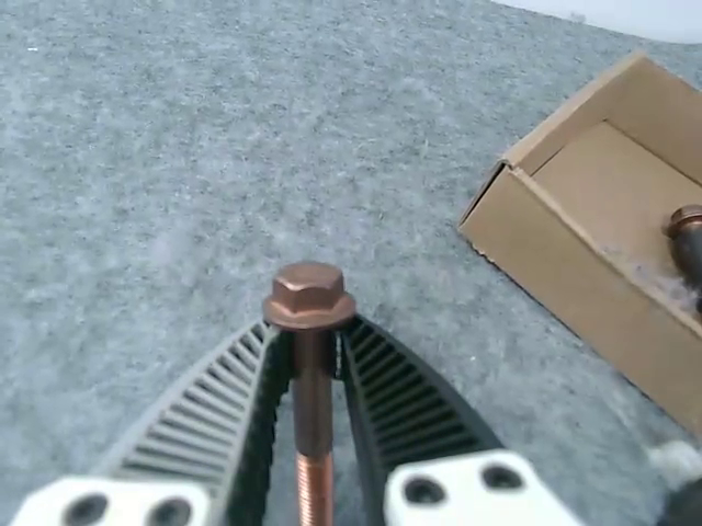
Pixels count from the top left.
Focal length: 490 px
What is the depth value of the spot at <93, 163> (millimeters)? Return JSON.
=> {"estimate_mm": 183}
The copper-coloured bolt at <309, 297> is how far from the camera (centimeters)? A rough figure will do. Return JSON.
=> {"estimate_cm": 11}
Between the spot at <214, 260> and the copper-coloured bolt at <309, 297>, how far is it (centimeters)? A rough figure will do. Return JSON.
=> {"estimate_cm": 7}
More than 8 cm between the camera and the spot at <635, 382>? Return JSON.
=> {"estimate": true}
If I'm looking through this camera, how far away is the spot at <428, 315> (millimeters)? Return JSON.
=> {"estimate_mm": 171}
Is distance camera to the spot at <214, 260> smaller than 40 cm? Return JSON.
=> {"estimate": true}
